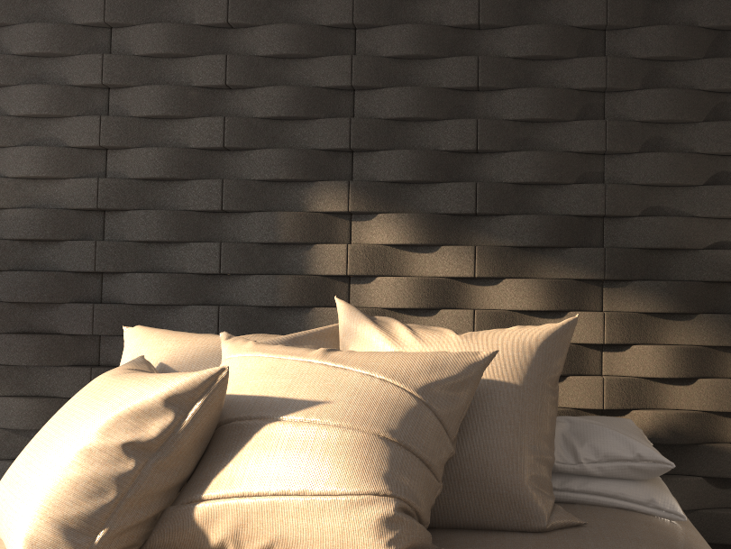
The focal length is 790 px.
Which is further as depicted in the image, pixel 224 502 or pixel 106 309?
pixel 106 309

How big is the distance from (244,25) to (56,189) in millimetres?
803

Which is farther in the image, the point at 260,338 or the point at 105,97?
the point at 105,97

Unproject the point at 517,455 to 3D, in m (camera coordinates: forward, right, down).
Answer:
(1.70, 0.33, 0.40)

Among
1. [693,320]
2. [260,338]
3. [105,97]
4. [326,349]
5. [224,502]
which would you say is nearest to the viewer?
[224,502]

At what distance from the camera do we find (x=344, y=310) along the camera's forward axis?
205 cm

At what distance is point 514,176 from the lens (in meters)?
2.44

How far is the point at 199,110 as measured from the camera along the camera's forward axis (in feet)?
8.66

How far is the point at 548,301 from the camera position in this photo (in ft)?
7.83

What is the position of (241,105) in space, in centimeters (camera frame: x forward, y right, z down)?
(263, -39, -54)

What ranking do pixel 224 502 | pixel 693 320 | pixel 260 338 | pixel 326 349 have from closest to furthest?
pixel 224 502
pixel 326 349
pixel 260 338
pixel 693 320

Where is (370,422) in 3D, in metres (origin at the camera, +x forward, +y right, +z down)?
(1.50, 0.01, 0.28)

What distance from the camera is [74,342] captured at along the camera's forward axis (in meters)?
2.69

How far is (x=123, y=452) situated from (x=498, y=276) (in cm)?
131

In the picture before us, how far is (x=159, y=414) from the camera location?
150 cm

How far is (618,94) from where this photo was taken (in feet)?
7.91

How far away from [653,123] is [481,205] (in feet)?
1.98

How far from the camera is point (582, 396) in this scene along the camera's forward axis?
93.1 inches

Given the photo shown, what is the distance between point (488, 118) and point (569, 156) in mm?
285

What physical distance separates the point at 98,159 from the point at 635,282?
1.76 metres

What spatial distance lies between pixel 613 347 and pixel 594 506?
2.06 ft

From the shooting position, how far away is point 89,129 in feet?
8.80
